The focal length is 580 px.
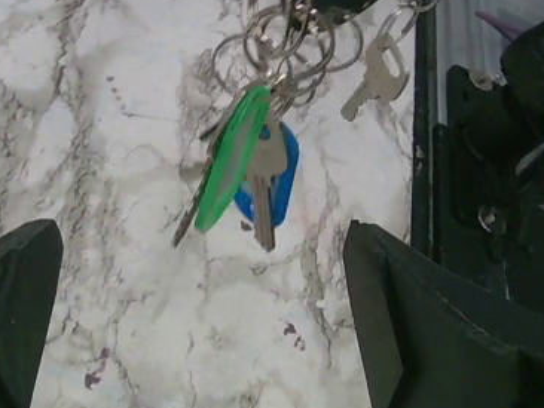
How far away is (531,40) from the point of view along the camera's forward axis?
0.481 metres

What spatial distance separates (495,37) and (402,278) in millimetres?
678

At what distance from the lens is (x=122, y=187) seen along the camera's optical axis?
40.0cm

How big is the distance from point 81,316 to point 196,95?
20.5 centimetres

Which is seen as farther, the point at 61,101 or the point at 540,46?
the point at 540,46

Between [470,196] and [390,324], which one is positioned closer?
[390,324]

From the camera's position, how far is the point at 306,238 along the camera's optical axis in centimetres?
44.8

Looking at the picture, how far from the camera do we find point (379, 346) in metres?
0.126

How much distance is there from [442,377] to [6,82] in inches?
15.48

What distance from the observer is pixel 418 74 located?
0.608 metres

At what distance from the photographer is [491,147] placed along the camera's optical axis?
1.808 feet

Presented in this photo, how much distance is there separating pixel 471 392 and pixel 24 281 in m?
0.089

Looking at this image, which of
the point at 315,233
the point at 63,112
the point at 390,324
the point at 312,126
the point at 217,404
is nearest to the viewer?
the point at 390,324

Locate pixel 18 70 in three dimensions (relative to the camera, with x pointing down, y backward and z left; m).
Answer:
(-0.098, -0.408, 0.186)

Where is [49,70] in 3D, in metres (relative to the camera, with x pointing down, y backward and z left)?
(-0.100, -0.419, 0.167)

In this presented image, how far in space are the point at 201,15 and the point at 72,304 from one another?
0.956 ft

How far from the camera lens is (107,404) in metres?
0.332

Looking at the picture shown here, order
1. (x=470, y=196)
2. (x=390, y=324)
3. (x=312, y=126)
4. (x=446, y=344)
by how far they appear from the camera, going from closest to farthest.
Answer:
(x=446, y=344) → (x=390, y=324) → (x=312, y=126) → (x=470, y=196)

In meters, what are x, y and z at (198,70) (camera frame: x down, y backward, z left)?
(-0.113, -0.483, 0.062)

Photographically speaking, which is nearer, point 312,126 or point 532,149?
point 312,126

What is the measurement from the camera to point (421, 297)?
100mm

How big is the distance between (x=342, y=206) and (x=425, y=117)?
16.3 cm

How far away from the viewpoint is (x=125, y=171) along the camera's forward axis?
40.8 cm
